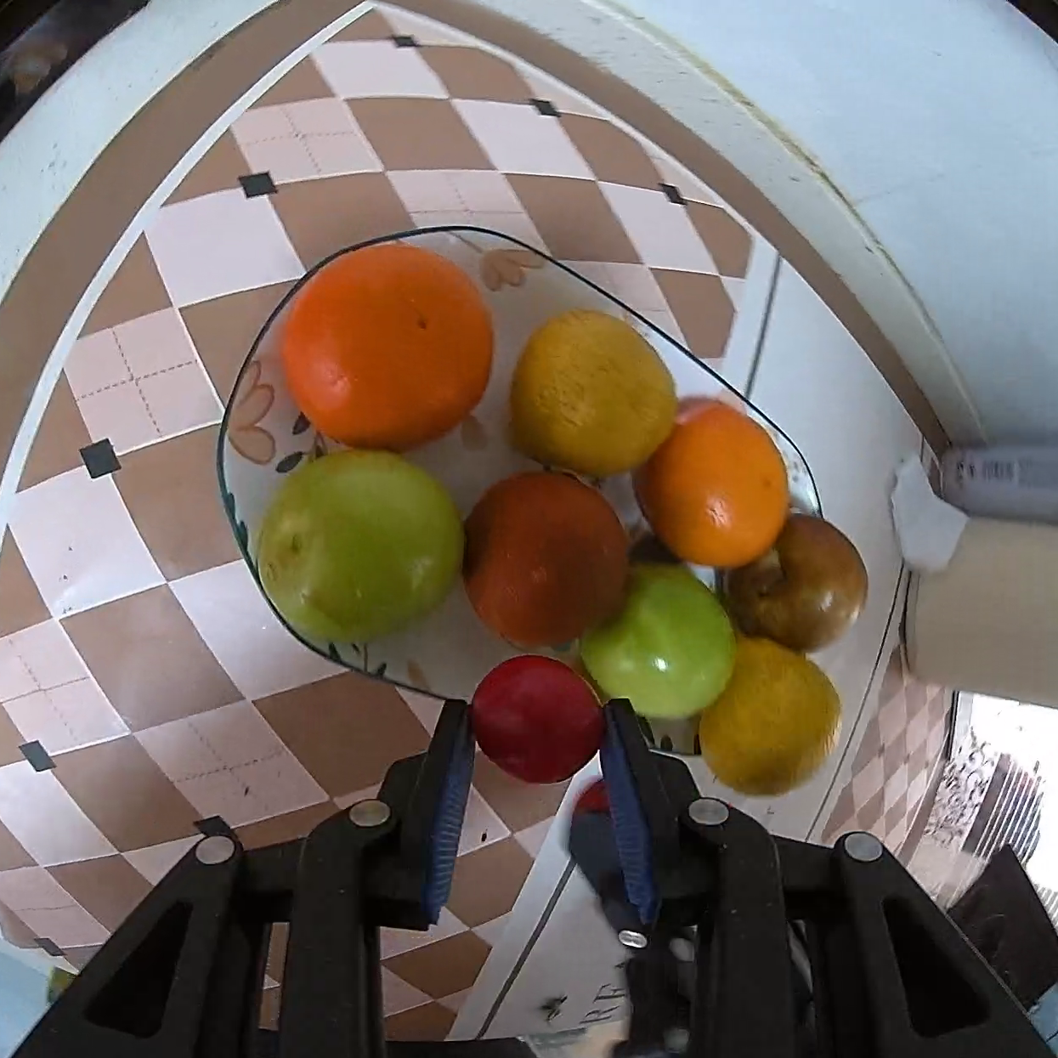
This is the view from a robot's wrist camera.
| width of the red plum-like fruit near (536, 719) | 1 inch. |
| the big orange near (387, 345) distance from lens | 5 inches. |
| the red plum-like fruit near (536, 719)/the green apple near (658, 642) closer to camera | The red plum-like fruit. |
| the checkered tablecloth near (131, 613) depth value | 6 inches. |
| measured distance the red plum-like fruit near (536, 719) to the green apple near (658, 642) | 3 inches. |
